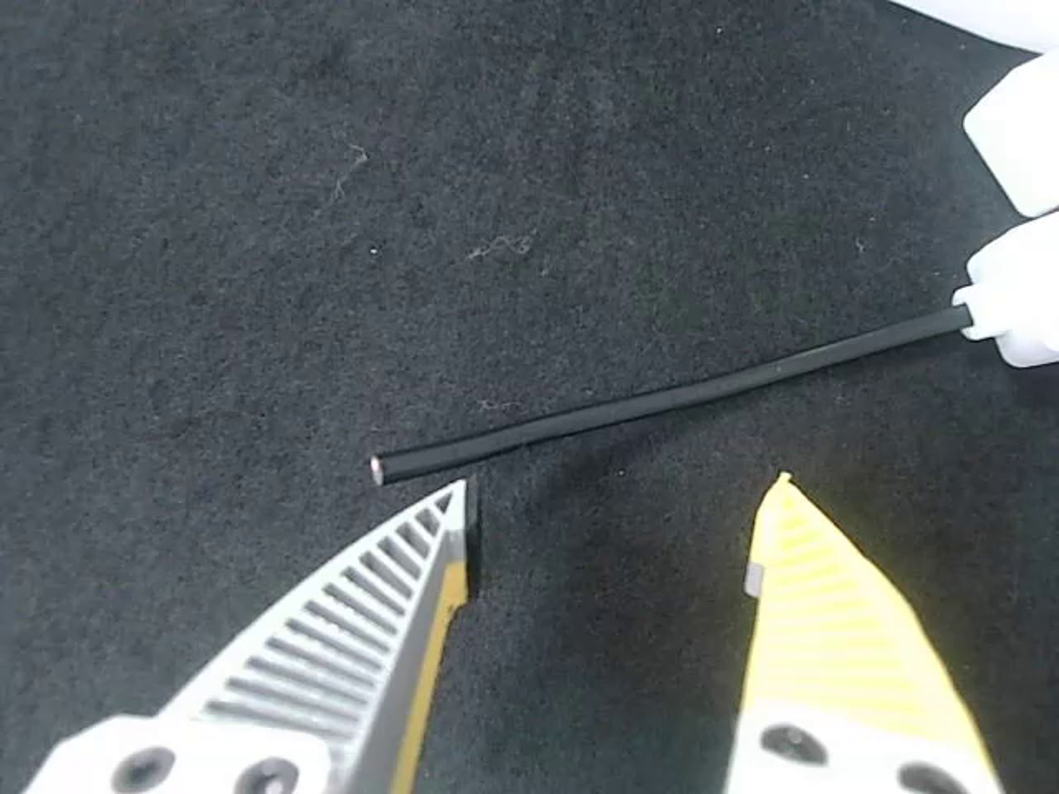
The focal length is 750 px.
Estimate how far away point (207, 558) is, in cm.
15.8
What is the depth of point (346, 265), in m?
0.170
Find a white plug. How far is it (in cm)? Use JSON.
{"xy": [1010, 298], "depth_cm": 15.5}
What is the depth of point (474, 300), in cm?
16.8
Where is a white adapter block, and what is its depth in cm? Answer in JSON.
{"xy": [1013, 128], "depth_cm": 16.1}
